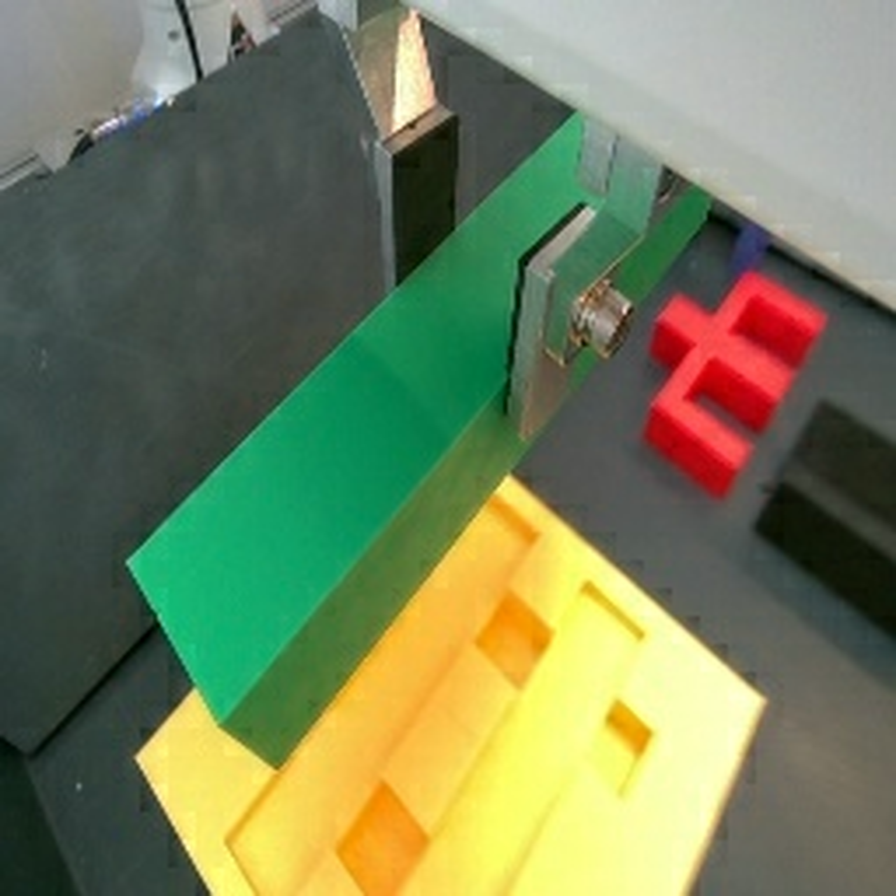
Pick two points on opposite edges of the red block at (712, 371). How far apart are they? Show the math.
Actual size ≈ 15.6 cm
Edges: (665, 454), (765, 281)
Apparent size = √((765 − 665)² + (454 − 281)²) = 200 px
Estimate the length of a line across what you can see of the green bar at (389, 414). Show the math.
Actual size ≈ 5.5 cm
Edges: (328, 365), (489, 494)
Apparent size = √((489 − 328)² + (494 − 365)²) = 206 px
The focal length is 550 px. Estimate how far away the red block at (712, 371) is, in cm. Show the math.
Distance = focal length × actual size ÷ apparent size = 550 × 15.6 ÷ 200 = 42.9 cm
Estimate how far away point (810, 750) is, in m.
0.318
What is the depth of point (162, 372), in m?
0.362
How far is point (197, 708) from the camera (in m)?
0.285
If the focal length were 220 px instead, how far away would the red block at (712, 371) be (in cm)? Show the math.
Distance = focal length × actual size ÷ apparent size = 220 × 15.6 ÷ 200 = 17.2 cm
